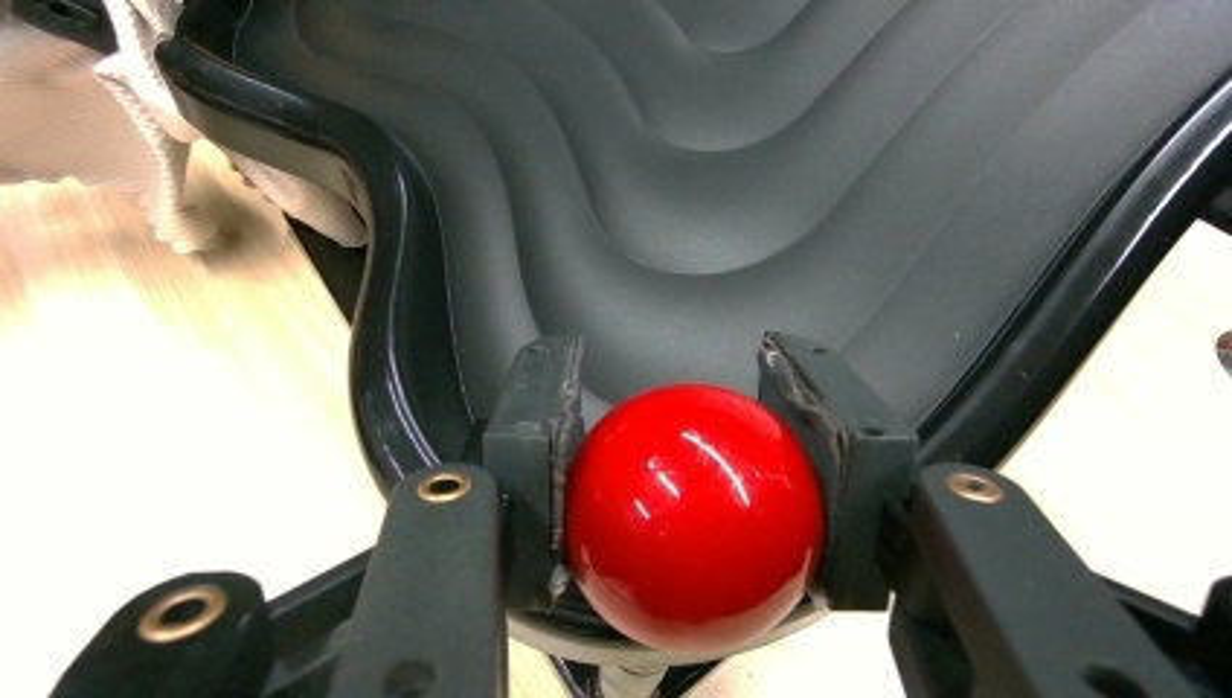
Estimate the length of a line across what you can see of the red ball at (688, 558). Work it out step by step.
True span ≈ 3.2 cm
Endpoints: (677, 651), (710, 388)
Span in the image = √((710 − 677)² + (651 − 388)²) = 265 px
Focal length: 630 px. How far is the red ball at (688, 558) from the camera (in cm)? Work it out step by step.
Depth = focal length × true span / span in the image = 630 × 3.2 / 265 = 7.6 cm
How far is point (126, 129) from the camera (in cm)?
24.7
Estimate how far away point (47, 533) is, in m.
0.208
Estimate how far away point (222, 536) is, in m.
0.210
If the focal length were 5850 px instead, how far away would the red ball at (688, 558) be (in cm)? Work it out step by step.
Depth = focal length × true span / span in the image = 5850 × 3.2 / 265 = 70.6 cm
